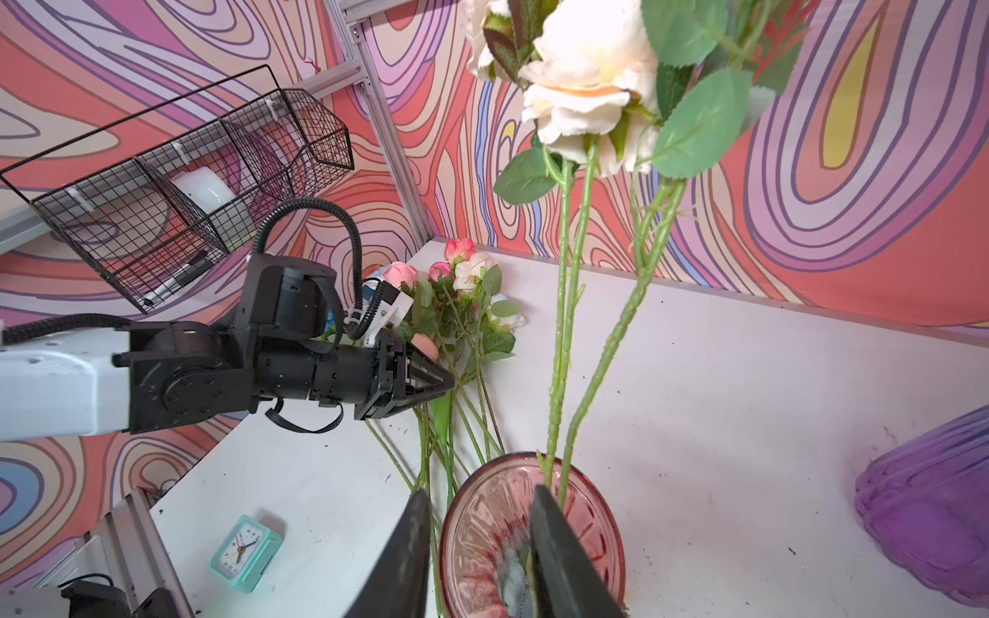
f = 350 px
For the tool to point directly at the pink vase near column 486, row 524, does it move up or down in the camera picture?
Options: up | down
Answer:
down
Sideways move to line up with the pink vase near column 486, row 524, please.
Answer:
0.9 cm right
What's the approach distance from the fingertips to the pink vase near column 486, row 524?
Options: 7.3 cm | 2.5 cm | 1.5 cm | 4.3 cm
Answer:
7.3 cm
